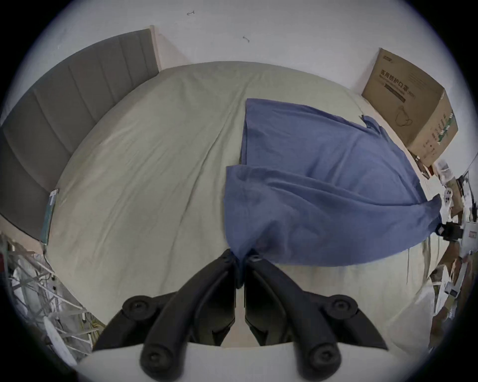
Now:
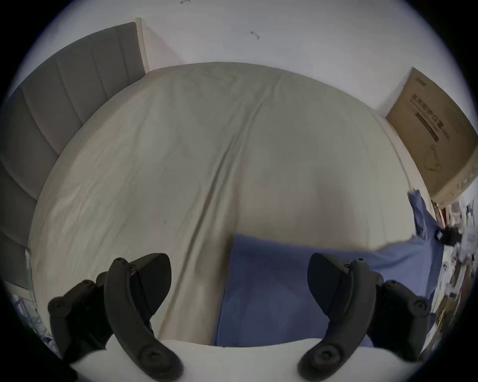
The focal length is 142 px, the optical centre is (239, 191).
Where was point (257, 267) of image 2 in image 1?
[259, 124]
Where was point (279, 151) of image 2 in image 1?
[264, 97]
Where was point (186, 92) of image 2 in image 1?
[205, 78]
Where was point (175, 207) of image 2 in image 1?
[218, 111]
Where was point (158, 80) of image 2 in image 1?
[178, 74]
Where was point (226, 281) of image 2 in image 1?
[246, 127]
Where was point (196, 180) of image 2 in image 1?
[226, 104]
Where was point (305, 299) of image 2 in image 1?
[286, 137]
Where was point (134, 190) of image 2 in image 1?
[192, 110]
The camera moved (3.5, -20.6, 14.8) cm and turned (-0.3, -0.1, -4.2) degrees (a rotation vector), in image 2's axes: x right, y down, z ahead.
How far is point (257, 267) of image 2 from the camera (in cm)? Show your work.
In image 1: (259, 124)
Lens distortion: too large to triangulate
Depth ≈ 11.8 cm
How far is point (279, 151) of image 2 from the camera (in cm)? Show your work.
In image 1: (264, 97)
Lens distortion: too large to triangulate
Depth ≈ 19.2 cm
